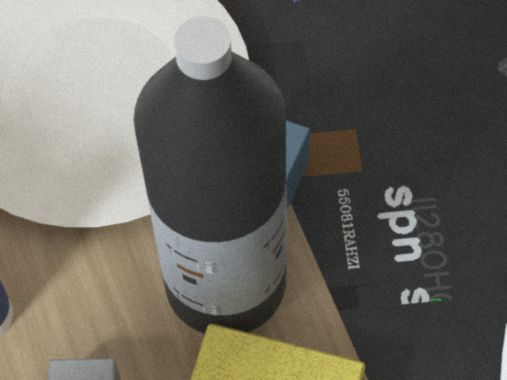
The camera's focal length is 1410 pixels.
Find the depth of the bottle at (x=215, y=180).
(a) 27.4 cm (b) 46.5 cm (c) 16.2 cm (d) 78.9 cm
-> d
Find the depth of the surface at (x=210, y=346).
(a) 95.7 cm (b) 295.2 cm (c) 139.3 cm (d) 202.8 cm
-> a
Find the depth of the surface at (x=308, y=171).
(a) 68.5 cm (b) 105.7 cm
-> b
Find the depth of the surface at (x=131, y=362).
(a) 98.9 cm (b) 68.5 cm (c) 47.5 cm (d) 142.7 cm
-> a
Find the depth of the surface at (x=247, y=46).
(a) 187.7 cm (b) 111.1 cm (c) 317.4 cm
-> b
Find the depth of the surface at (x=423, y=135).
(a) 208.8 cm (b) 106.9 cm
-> b
